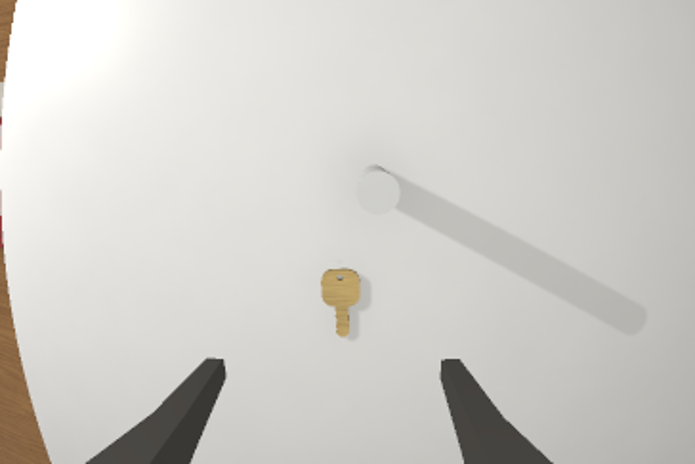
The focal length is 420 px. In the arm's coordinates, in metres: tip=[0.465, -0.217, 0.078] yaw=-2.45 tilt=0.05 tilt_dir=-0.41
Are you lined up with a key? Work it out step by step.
Key: pixel (340, 295)
Where the gripper would land: (343, 291)
Error right in the image ≈ -0.002 m
Error up in the image ≈ -0.002 m
Image right, in the arm's axes = (cos(yaw), sin(yaw)) = (cos(-2.45), sin(-2.45)) = (-0.770, -0.638)
Image up, in the arm's axes = (-sin(yaw), cos(yaw)) = (0.638, -0.770)
Move = error right × image right + error up × image up = -0.002 × (-0.770, -0.638) + (-0.002) × (0.638, -0.770) = (0.000, 0.003) m
New position = tip + move = (0.465, -0.217) + (0.000, 0.003) = (0.465, -0.214) m
Length of the move = √(0.000² + 0.003²) = 0.003 m
Lined up (within 0.02 m)? 0.003 < 0.02, so yes
